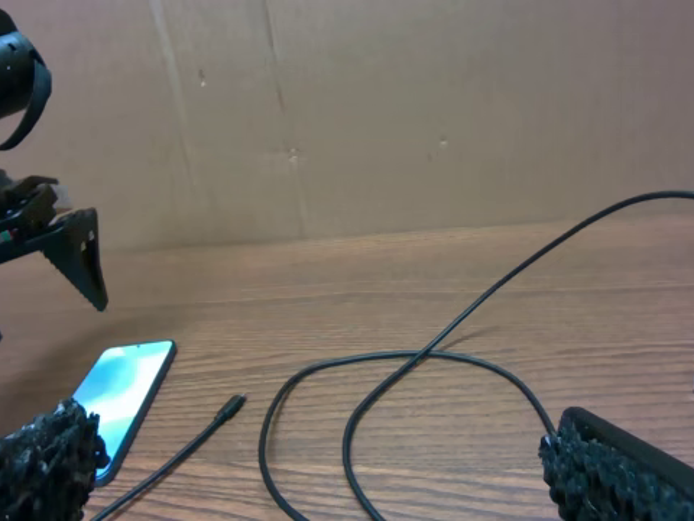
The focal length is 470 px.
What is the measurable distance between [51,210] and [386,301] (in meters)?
0.306

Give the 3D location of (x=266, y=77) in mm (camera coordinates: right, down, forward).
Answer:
(-99, -225, 572)

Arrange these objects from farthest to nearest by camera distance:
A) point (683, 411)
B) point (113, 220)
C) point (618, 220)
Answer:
1. point (113, 220)
2. point (618, 220)
3. point (683, 411)

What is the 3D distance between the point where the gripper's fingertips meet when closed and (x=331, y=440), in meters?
0.249

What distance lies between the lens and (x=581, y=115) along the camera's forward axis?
542mm

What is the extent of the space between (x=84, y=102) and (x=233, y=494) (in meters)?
0.560

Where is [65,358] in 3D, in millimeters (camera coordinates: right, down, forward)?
(-286, 99, 464)

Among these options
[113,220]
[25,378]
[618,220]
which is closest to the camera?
[25,378]

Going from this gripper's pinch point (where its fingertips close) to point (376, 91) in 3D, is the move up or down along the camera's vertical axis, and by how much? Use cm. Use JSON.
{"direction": "up", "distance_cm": 23.6}

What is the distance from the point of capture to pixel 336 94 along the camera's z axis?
570 mm

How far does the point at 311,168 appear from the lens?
0.612 meters

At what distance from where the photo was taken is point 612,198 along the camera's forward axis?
0.576 metres

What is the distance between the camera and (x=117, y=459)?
1.078 feet

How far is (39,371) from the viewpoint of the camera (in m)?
0.449

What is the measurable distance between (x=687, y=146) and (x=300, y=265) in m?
0.465

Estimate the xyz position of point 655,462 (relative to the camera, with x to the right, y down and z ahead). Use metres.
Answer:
(0.046, 0.030, 0.071)

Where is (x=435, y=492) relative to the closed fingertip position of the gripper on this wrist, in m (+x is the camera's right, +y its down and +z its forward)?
(0.056, 0.104, 0.186)

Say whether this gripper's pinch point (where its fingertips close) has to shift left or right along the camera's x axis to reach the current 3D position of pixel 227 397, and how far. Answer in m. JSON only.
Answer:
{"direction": "left", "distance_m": 0.094}

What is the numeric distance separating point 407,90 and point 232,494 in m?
0.459

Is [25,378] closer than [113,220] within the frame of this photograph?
Yes

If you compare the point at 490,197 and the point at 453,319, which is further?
the point at 490,197

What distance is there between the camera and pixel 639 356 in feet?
1.190

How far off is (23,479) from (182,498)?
26.5 centimetres

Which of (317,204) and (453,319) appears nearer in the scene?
(453,319)

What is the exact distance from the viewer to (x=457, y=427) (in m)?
0.324

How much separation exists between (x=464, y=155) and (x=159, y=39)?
40.4cm

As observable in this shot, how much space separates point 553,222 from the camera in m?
0.591
